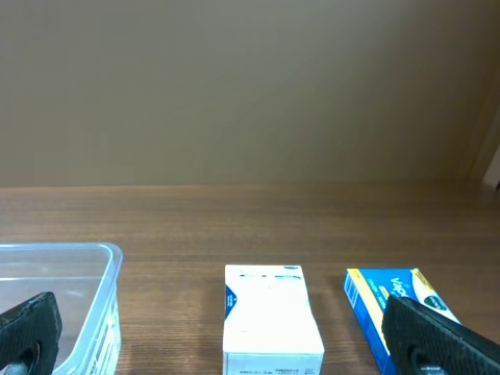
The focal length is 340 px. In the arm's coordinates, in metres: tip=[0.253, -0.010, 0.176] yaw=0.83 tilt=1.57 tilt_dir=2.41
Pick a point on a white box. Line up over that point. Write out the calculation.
White box: at (271, 319)
Going straight down, the gripper lands: below the image
Error right in the image ≈ 0.036 m
Error up in the image ≈ 0.143 m
Image right, in the arm's axes = (cos(yaw), sin(yaw)) = (cos(0.83), sin(0.83)) = (0.675, 0.738)
Image up, in the arm's axes = (-sin(yaw), cos(yaw)) = (-0.738, 0.675)
Move = error right * image right + error up * image up = 0.036 * (0.675, 0.738) + 0.143 * (-0.738, 0.675) = (-0.081, 0.123) m
Target = tip + move = (0.253, -0.010) + (-0.081, 0.123) = (0.172, 0.113) m
Distance to move = sqrt((-0.081)^2 + 0.123^2) = 0.147 m
Lined up before moving (within 0.02 m)? 0.147 >= 0.02, so no
